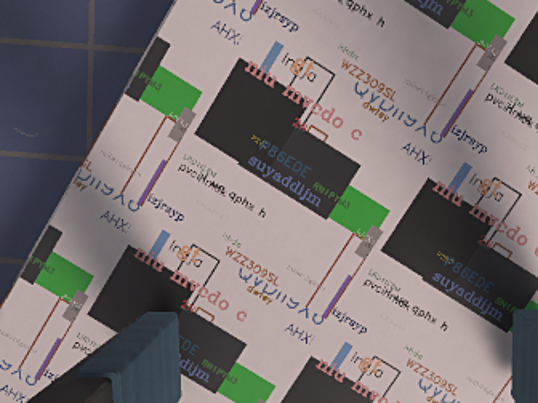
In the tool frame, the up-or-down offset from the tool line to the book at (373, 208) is 0.04 metres up.
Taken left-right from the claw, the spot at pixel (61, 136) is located 0.08 metres left.
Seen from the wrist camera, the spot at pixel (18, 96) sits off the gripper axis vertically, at 0.07 metres up.
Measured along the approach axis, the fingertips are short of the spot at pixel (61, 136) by 0.02 metres.
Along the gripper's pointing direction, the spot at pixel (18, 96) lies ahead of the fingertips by 0.02 metres.
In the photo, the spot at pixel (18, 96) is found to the left of the gripper.
